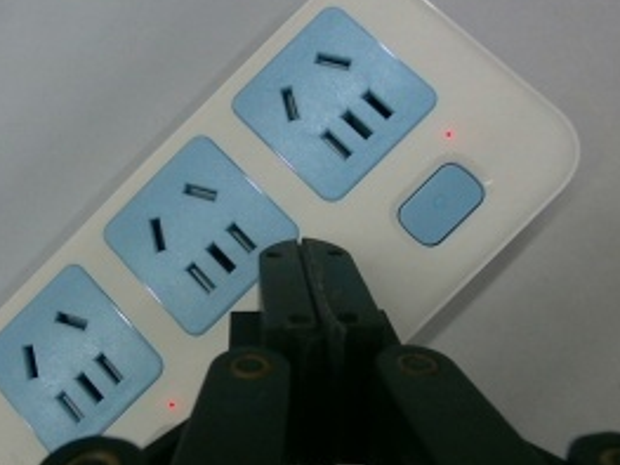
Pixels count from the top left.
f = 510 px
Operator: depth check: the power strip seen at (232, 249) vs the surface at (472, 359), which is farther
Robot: The surface at (472, 359) lies farther out.
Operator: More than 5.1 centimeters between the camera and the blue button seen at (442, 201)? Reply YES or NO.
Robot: YES.
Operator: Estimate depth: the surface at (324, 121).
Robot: That's 11.7 centimeters.
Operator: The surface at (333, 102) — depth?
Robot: Looks like 11.8 centimeters.
